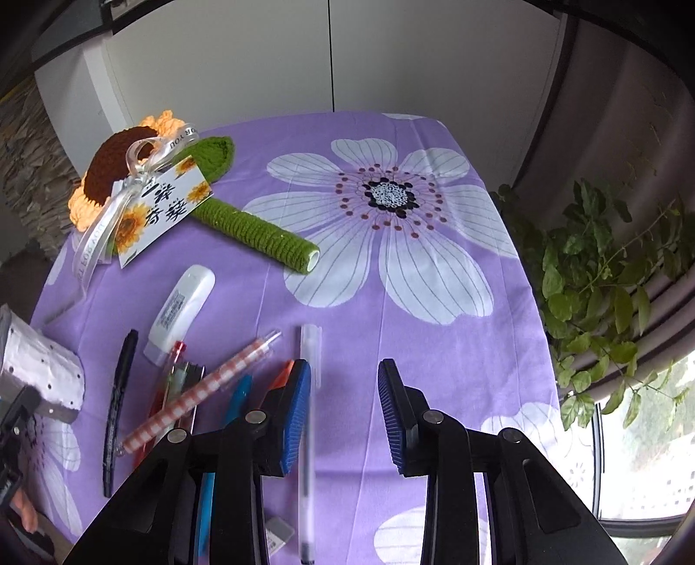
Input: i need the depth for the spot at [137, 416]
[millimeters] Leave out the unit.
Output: 132
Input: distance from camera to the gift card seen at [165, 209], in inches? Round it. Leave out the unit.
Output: 8
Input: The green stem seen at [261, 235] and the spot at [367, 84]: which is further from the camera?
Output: spot at [367, 84]
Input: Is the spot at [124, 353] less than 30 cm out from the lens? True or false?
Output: True.
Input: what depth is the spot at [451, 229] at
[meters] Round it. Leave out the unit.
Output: 0.21
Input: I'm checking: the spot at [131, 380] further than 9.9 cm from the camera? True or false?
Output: True.
